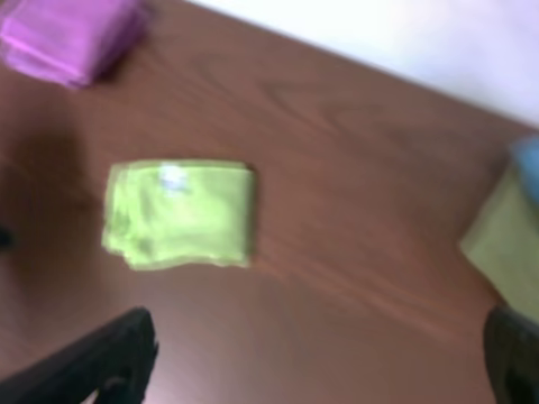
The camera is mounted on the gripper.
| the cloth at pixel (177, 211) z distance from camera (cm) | 43 |
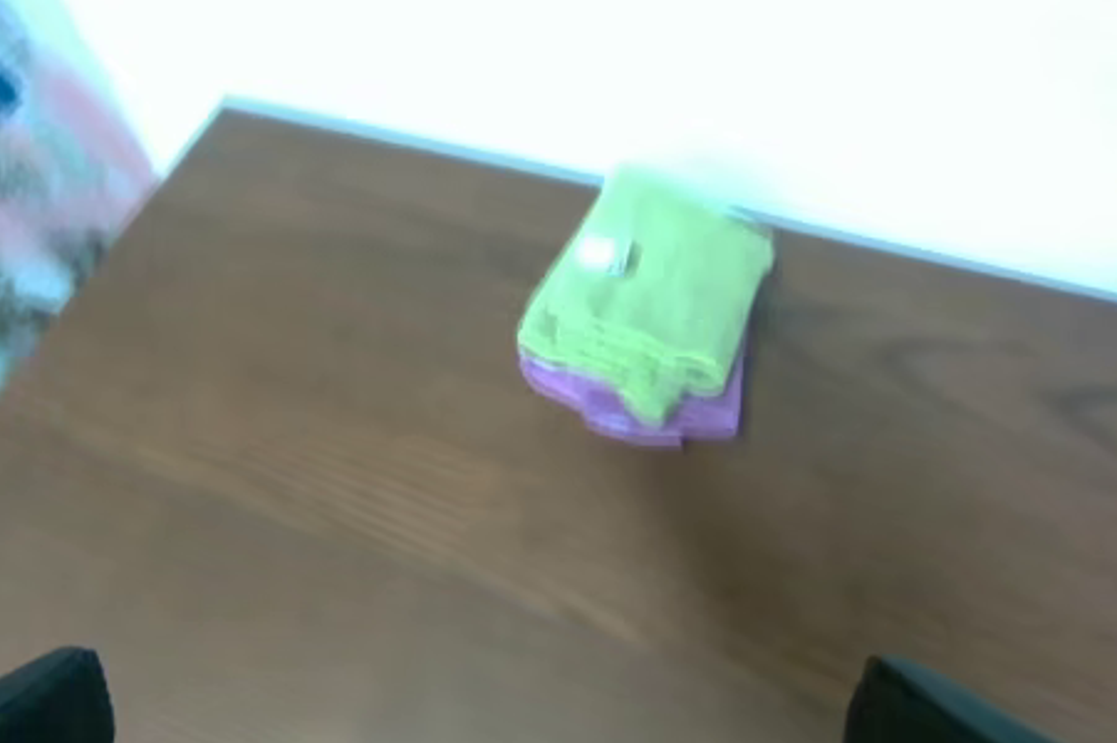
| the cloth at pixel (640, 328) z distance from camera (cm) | 48 |
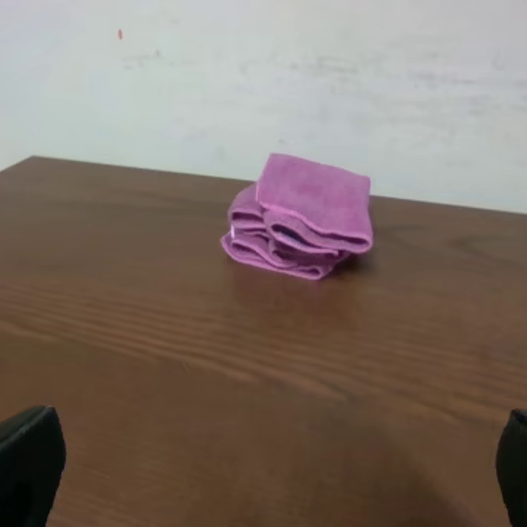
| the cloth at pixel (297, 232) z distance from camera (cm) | 41 |
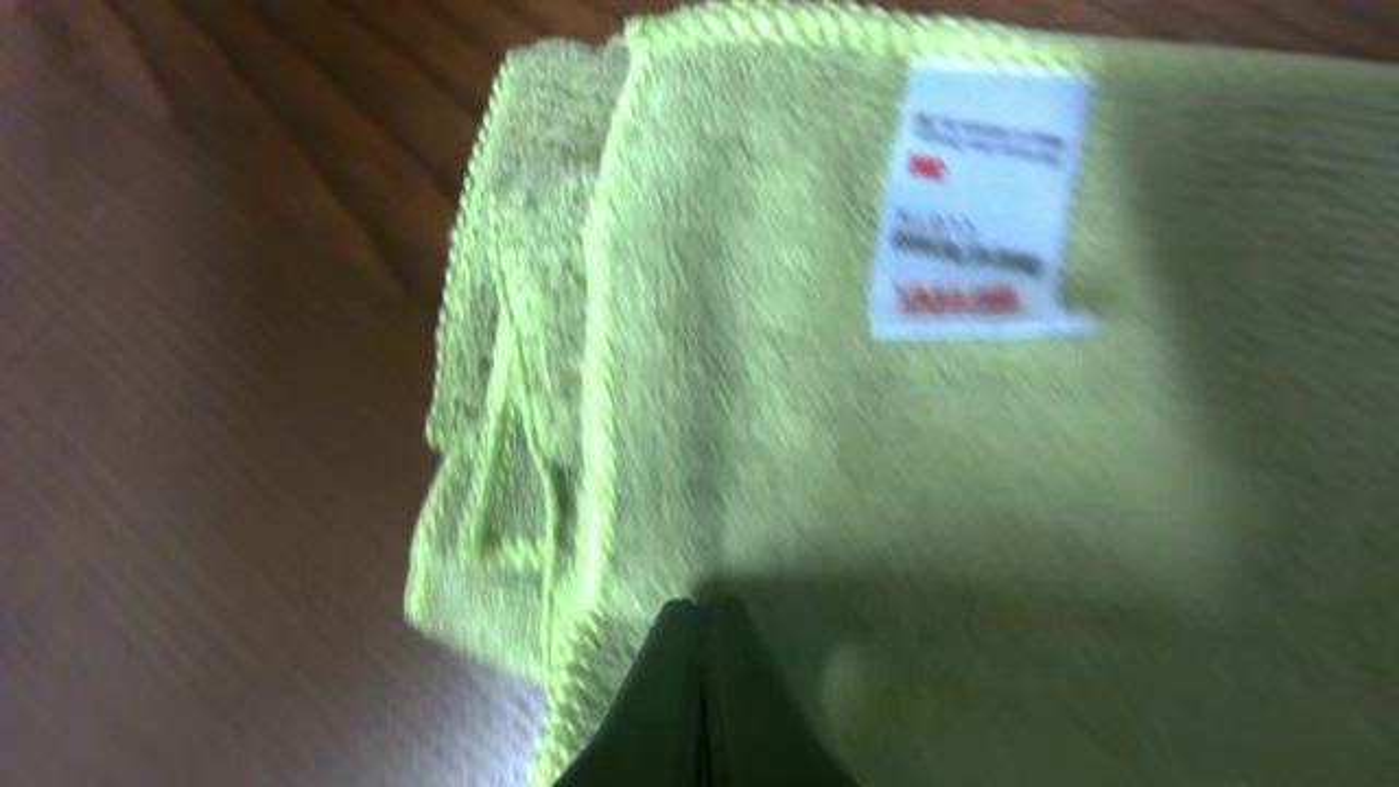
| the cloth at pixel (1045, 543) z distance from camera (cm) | 11 |
